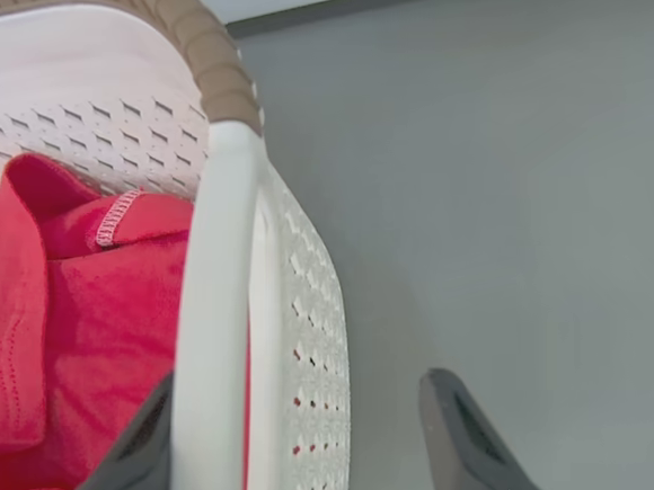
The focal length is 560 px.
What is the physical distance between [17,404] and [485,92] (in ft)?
0.68

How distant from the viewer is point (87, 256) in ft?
0.61

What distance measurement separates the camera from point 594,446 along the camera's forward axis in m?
0.20

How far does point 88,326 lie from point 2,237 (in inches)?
1.81

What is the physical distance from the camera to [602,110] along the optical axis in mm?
219

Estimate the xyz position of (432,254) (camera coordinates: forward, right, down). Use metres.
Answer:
(0.225, 0.043, 0.004)

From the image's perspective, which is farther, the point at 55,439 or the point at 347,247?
the point at 347,247

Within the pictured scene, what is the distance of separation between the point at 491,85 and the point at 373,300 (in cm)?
10.0

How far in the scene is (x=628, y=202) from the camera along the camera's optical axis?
21.1 centimetres

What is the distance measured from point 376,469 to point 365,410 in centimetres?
2.3

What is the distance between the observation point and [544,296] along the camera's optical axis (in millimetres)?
211

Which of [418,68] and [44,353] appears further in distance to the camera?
[418,68]

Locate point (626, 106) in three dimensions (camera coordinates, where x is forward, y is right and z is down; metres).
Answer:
(0.217, 0.114, -0.052)

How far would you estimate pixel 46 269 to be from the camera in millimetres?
180

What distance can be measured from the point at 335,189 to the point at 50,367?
0.433 ft

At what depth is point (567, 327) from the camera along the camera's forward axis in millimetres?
208

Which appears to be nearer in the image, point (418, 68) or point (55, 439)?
point (55, 439)

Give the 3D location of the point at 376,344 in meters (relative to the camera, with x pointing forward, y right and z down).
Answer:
(0.223, 0.021, 0.041)

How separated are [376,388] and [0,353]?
13.7 centimetres

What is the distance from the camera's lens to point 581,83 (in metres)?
0.22

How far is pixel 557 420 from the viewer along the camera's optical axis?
0.20 metres
